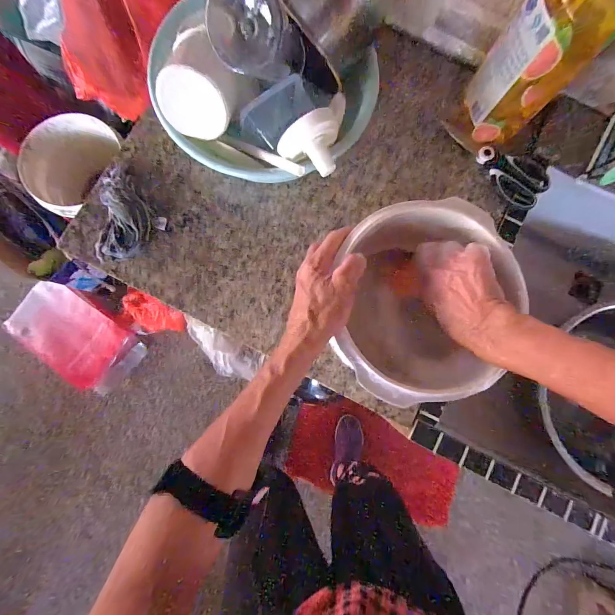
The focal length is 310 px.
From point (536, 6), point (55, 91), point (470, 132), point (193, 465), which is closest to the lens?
point (193, 465)

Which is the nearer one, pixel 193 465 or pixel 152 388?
pixel 193 465

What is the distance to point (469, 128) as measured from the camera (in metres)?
0.504

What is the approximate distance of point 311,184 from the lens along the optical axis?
49.1 cm

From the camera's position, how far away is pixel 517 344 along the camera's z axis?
268 millimetres

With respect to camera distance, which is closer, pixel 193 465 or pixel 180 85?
pixel 193 465

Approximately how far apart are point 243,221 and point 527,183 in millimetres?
464

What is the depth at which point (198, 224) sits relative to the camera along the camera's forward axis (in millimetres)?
481

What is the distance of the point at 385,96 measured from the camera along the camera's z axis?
525 mm

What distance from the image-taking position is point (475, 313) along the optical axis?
29.9 centimetres

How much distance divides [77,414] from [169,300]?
88.6 centimetres

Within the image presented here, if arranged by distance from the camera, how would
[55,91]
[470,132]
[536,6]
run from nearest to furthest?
[536,6] → [470,132] → [55,91]

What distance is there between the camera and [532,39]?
36.3cm

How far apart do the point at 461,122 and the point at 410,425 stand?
0.499m

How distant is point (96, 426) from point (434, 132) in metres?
1.318

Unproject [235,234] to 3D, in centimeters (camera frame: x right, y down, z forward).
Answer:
(-11.3, -11.5, 48.3)

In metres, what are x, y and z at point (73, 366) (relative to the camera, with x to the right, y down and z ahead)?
(-0.832, 0.211, 1.088)

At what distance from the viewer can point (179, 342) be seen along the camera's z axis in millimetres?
1142

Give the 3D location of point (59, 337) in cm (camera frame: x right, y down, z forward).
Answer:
(-93.1, 11.3, 114.9)

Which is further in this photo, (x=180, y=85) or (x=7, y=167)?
(x=7, y=167)

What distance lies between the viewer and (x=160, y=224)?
1.537 ft

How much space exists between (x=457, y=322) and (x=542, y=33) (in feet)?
1.158

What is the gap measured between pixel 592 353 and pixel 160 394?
1225 mm
